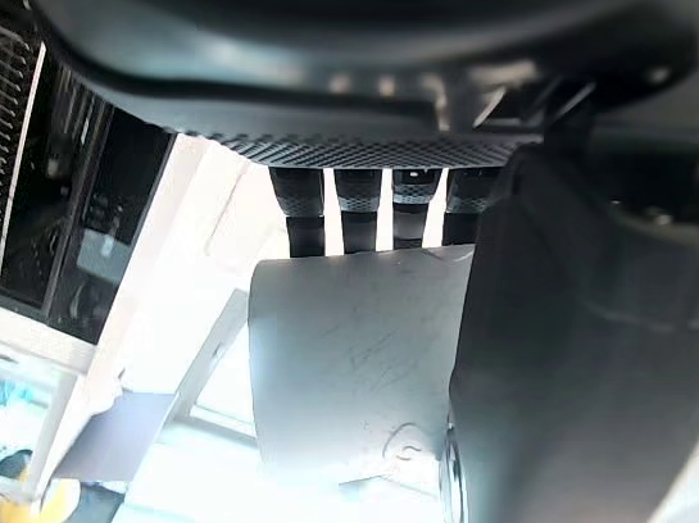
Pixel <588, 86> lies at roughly 45 millimetres from the camera.
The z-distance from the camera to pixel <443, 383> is 98 millimetres.
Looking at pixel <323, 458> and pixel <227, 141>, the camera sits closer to pixel <227, 141>.
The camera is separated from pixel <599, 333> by 39 millimetres.
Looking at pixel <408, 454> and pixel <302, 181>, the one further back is pixel <302, 181>.
